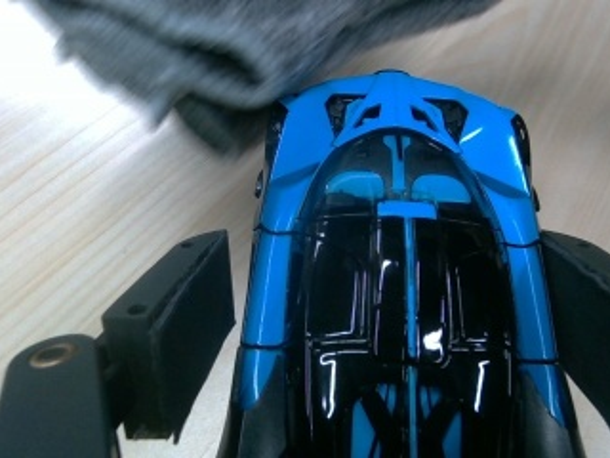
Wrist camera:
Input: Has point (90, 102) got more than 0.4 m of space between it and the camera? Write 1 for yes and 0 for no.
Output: 0
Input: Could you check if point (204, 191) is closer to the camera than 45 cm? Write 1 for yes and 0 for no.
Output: 1
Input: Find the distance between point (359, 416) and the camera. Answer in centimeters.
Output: About 6.9 cm from the camera.
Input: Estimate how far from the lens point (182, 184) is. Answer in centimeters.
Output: I'd say 18.7 cm.
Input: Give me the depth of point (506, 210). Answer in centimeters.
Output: Maybe 8.1 cm.
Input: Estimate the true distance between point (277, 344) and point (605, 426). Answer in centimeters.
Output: About 12.4 cm, straight-line.
